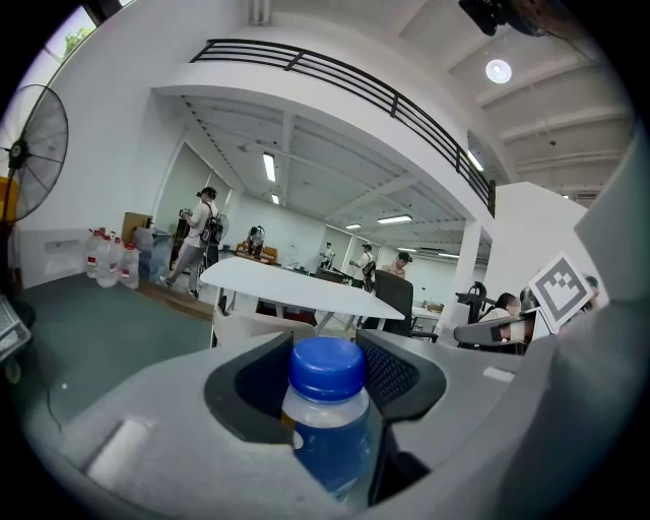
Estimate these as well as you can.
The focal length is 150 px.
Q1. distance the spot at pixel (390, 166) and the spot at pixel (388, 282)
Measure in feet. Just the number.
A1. 7

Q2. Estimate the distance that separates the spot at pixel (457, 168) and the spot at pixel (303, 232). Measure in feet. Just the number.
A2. 16

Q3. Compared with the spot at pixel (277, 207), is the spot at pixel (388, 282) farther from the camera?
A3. No.

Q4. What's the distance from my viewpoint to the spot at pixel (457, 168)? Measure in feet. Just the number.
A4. 7

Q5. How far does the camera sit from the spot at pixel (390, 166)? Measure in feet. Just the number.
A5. 7

